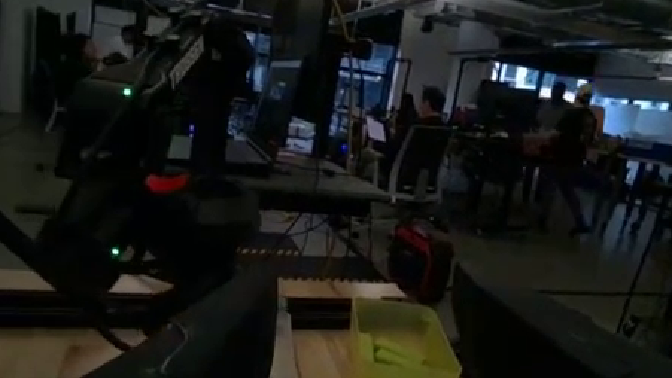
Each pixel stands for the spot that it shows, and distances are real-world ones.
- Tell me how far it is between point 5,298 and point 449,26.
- 5.38 m
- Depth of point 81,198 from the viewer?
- 0.35 m
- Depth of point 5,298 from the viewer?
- 0.64 m
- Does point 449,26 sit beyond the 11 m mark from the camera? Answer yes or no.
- no
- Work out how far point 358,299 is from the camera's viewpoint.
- 0.73 m
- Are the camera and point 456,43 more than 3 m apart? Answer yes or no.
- yes
